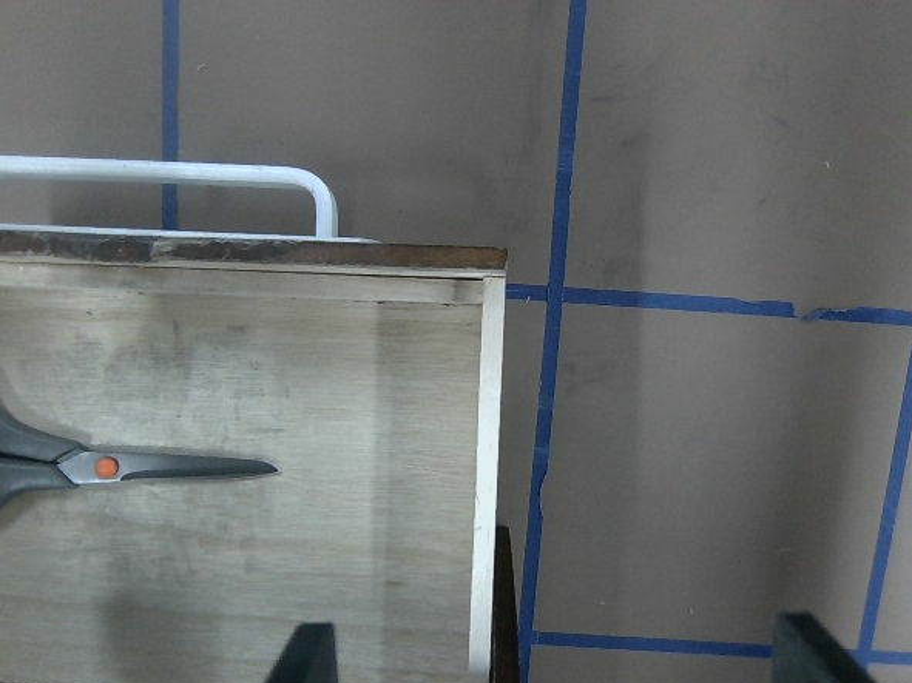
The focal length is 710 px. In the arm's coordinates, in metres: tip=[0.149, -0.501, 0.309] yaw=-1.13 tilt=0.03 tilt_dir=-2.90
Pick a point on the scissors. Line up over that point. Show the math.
Scissors: pixel (39, 461)
Spot straight below the gripper: (519, 402)
Offset right in the picture ≈ -0.237 m
Offset up in the picture ≈ -0.003 m
Picture right, in the arm's axes = (cos(yaw), sin(yaw)) = (cos(-1.13), sin(-1.13)) = (0.427, -0.904)
Picture up, in the arm's axes = (-sin(yaw), cos(yaw)) = (0.904, 0.427)
Move = offset right * picture right + offset up * picture up = -0.237 * (0.427, -0.904) + (-0.003) * (0.904, 0.427) = (-0.104, 0.213) m
New position = tip + move = (0.149, -0.501) + (-0.104, 0.213) = (0.045, -0.288) m
Length of the move = sqrt((-0.104)^2 + 0.213^2) = 0.237 m
Lined up to begin with (within 0.02 m)? 0.237 >= 0.02, so no
